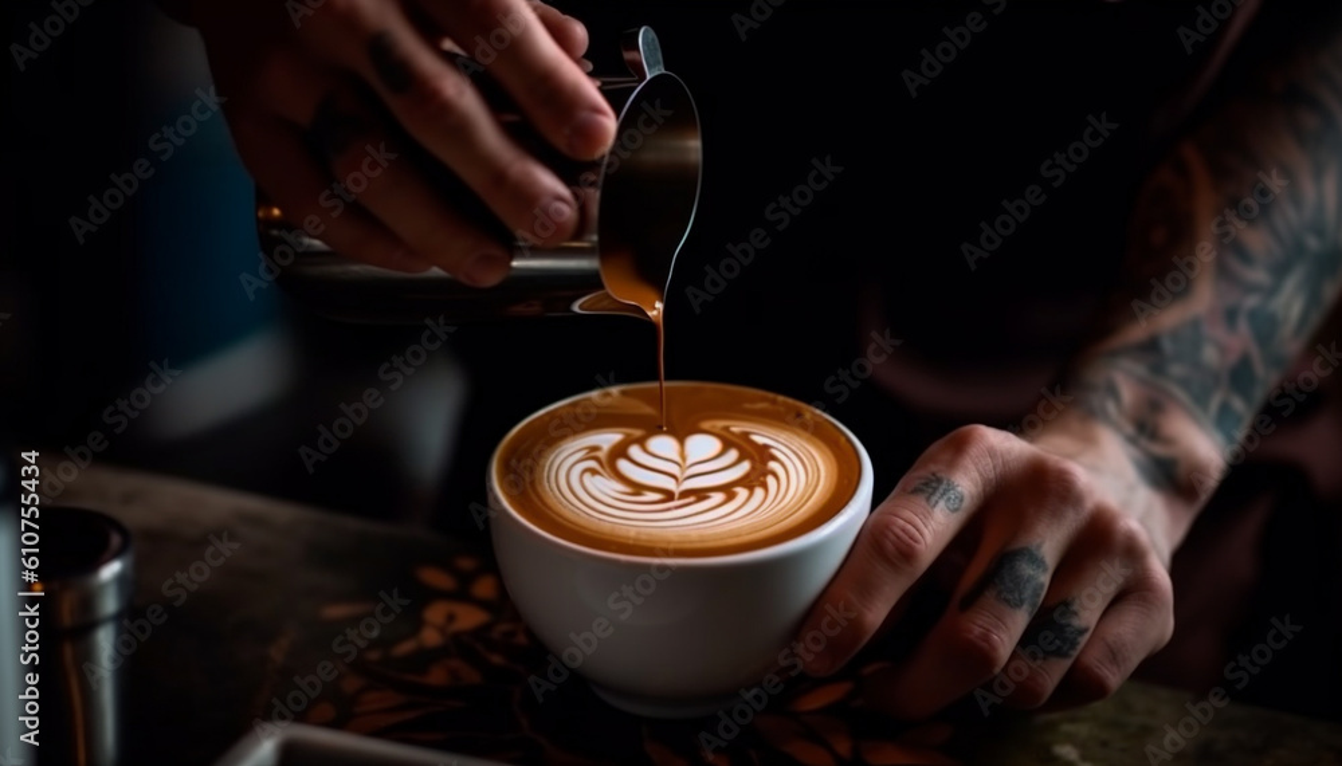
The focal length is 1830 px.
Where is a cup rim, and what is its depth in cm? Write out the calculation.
Position in the image: (698, 560)
Opposite edges: (489, 490), (870, 501)
Apparent size = √((870 - 489)² + (501 - 490)²) = 381 px
Real size ≈ 10.8 cm
Depth = focal length × real size / apparent size = 1830 × 10.8 / 381 = 51.9 cm
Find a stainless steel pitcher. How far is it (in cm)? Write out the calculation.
Position in the image: (562, 272)
Opposite edges: (313, 309), (699, 156)
Apparent size = √((699 - 313)² + (309 - 156)²) = 415 px
Real size ≈ 12.1 cm
Depth = focal length × real size / apparent size = 1830 × 12.1 / 415 = 53.4 cm
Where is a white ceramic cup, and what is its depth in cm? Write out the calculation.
Position in the image: (667, 607)
Opposite edges: (520, 612), (817, 596)
Apparent size = √((817 - 520)² + (612 - 596)²) = 297 px
Real size ≈ 8.5 cm
Depth = focal length × real size / apparent size = 1830 × 8.5 / 297 = 52.4 cm
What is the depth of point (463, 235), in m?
0.50
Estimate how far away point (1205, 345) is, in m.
0.74
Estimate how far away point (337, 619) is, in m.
0.59
